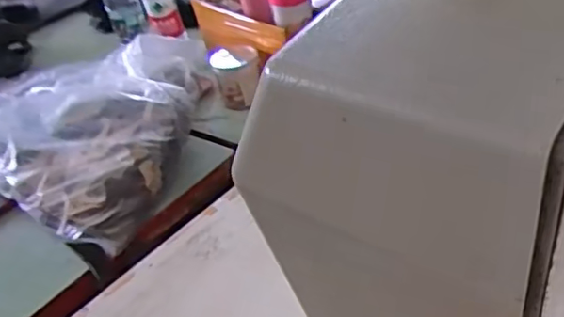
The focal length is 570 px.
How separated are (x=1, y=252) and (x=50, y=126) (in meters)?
0.218

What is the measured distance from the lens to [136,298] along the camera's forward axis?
63.8 cm

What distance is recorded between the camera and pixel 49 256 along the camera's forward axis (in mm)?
887

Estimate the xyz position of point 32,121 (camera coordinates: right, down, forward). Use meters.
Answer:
(-0.378, -0.054, 0.958)

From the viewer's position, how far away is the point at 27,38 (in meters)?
1.422

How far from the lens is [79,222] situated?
81.3 centimetres

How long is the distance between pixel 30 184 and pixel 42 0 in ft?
2.911

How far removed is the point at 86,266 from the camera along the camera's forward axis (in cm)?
76.4

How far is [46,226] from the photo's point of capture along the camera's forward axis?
2.780 feet

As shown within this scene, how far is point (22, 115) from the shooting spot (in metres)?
0.967

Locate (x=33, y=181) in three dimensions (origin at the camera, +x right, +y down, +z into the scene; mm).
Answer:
(-355, 36, 896)

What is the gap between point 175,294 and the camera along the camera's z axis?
0.621 meters

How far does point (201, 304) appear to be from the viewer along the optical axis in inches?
23.53

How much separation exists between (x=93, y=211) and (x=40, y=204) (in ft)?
0.228

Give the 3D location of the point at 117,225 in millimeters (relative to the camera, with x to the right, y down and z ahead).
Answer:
(-218, 93, 810)

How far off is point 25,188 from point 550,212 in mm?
912
